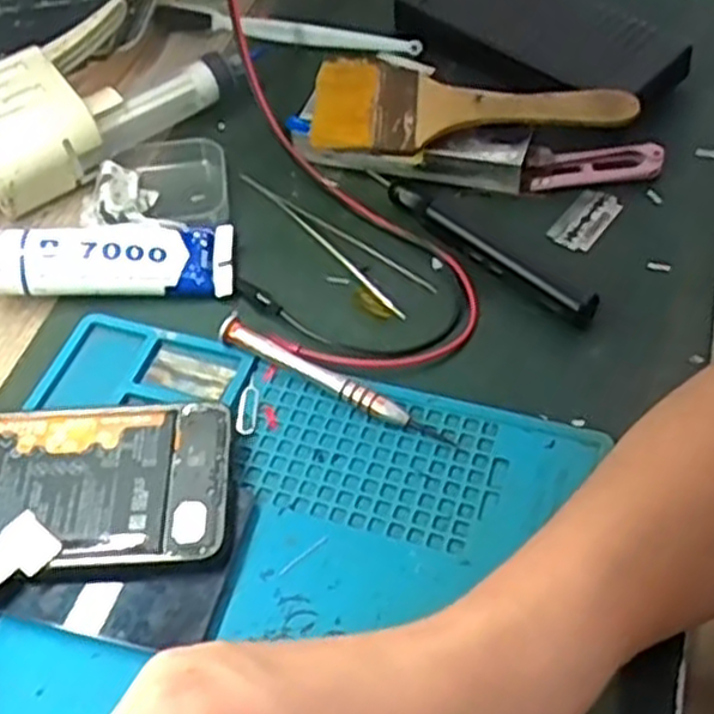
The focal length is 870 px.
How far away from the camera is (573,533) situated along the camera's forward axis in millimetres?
246

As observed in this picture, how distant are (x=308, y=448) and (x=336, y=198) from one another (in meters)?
0.158

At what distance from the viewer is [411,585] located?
325mm

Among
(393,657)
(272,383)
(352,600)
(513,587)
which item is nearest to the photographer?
(393,657)

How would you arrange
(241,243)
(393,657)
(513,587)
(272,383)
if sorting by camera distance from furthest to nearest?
(241,243), (272,383), (513,587), (393,657)

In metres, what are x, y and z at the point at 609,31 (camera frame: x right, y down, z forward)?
(0.154, -0.199, 0.541)

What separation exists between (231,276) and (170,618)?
17.3 centimetres

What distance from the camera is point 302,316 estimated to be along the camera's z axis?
410mm

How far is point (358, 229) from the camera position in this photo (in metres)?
0.443

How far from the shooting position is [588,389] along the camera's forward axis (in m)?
0.378

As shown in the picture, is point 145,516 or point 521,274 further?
point 521,274

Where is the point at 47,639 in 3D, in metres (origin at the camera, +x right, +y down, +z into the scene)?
(-0.114, 0.104, 0.320)

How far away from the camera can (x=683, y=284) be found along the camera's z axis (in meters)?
0.413

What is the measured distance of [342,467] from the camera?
1.184 ft

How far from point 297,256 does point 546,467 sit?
6.67 inches

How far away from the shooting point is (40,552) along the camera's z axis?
0.327 m

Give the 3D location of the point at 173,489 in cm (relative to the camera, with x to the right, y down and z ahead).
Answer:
(-7.3, 5.2, 34.4)

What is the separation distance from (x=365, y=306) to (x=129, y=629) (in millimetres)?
180

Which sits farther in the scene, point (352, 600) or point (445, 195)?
point (445, 195)

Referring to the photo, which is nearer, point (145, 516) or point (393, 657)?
point (393, 657)

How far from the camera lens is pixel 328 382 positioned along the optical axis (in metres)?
0.378

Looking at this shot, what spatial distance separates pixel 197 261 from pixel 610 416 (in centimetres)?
20.7

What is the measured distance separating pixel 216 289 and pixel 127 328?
0.151 ft
